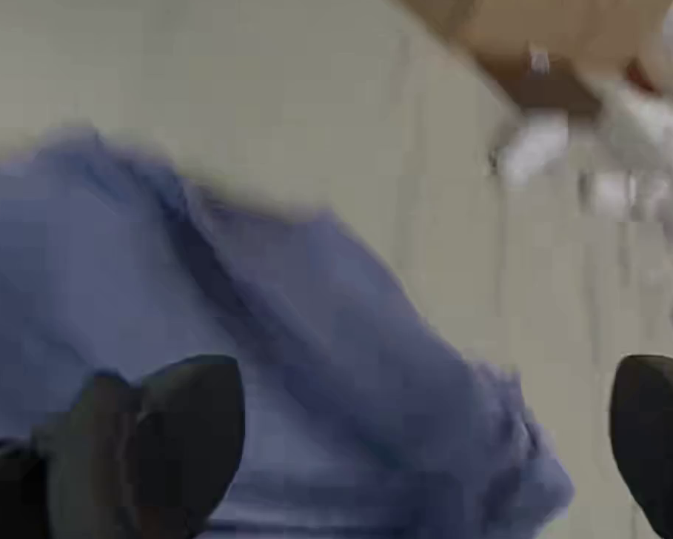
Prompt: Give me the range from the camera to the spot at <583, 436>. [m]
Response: 0.282

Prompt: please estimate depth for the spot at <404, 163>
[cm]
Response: 38.2

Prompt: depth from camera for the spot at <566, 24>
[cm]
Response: 55.3

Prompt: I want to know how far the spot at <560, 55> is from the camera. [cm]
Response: 62.3

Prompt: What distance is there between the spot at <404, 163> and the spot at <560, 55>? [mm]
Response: 509

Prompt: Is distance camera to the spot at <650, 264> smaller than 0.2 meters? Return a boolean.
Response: false

